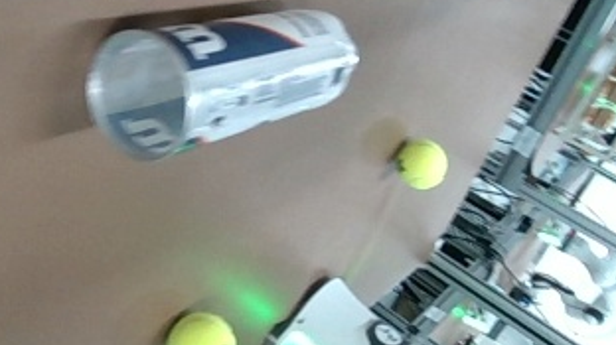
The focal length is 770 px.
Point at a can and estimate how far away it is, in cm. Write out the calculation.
Location: (220, 79)
Opposite edges: (215, 21), (229, 136)
Apparent size = √((229 − 215)² + (136 − 21)²) = 116 px
Actual size ≈ 7.0 cm
Depth = focal length × actual size / apparent size = 770 × 7.0 / 116 = 46.5 cm
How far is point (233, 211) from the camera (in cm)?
72.5
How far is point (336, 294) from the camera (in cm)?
109.4
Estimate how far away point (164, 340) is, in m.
0.757
